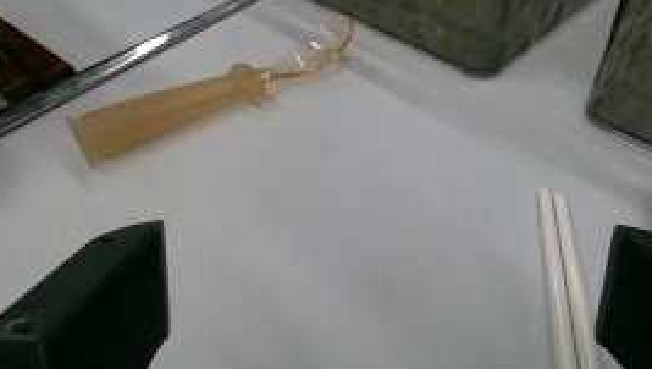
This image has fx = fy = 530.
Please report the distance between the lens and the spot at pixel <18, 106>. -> Somewhere near 242 mm.
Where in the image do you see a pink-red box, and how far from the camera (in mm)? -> I can't spot any pink-red box.
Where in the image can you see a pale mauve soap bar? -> I can't find the pale mauve soap bar in this picture.
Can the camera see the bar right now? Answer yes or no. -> yes
